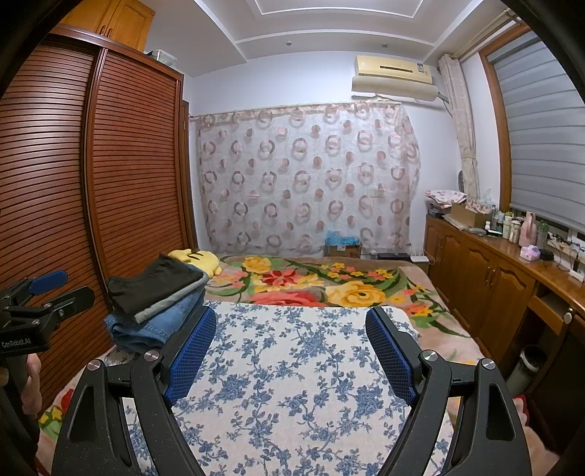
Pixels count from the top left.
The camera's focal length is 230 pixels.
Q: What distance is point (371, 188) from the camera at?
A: 199.9cm
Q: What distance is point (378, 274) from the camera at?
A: 131.9cm
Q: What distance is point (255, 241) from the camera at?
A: 236.9cm
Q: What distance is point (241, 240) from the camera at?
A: 239.7cm
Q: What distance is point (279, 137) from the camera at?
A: 201.1cm
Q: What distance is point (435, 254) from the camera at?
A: 178.8cm
